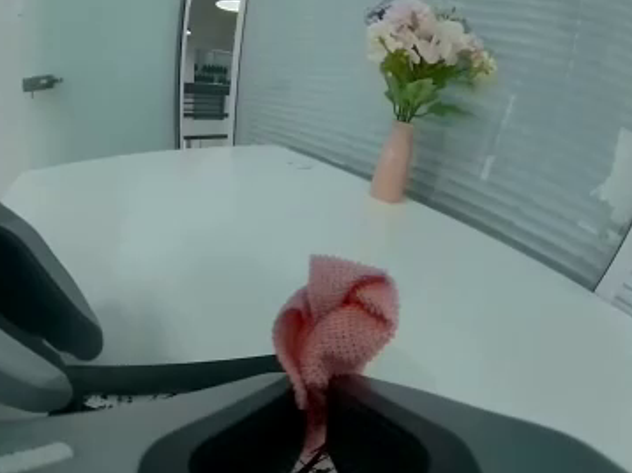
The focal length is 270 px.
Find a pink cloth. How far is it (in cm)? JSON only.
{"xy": [336, 323], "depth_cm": 10.2}
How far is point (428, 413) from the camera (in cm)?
6.8
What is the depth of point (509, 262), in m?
0.305
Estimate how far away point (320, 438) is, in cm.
10.3
